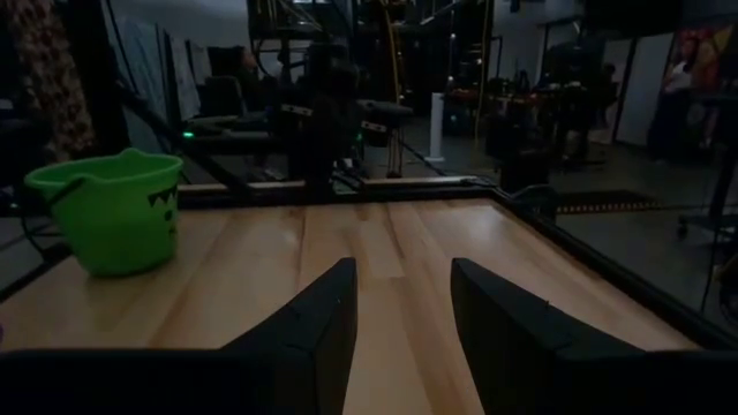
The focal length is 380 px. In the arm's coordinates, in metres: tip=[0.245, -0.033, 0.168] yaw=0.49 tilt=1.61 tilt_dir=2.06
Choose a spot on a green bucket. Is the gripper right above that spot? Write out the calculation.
Green bucket: at (108, 194)
Spot straight below the gripper: below the picture
Error right in the picture: about -0.307 m
Error up in the picture: about 0.300 m
Picture right, in the arm's axes = (cos(yaw), sin(yaw)) = (cos(0.49), sin(0.49)) = (0.882, 0.471)
Picture up, in the arm's axes = (-sin(yaw), cos(yaw)) = (-0.471, 0.882)
Move = error right * picture right + error up * picture up = -0.307 * (0.882, 0.471) + 0.300 * (-0.471, 0.882) = (-0.412, 0.120) m
Target = tip + move = (0.245, -0.033) + (-0.412, 0.120) = (-0.167, 0.087) m
Distance to move = sqrt((-0.412)^2 + 0.120^2) = 0.429 m
Lined up (within 0.02 m)? 0.429 >= 0.02, so no
